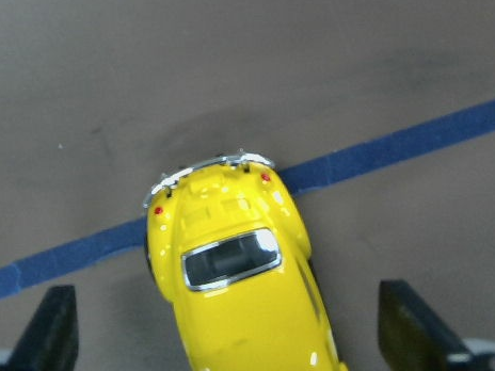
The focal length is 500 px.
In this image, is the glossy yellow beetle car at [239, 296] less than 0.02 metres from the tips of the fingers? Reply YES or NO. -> NO
